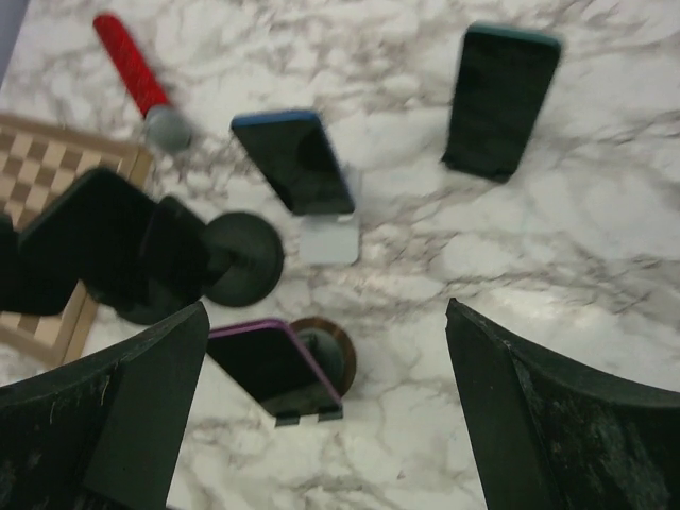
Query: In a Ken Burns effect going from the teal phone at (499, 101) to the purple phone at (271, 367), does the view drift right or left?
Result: left
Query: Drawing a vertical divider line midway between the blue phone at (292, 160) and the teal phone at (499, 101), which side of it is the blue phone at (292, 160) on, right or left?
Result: left
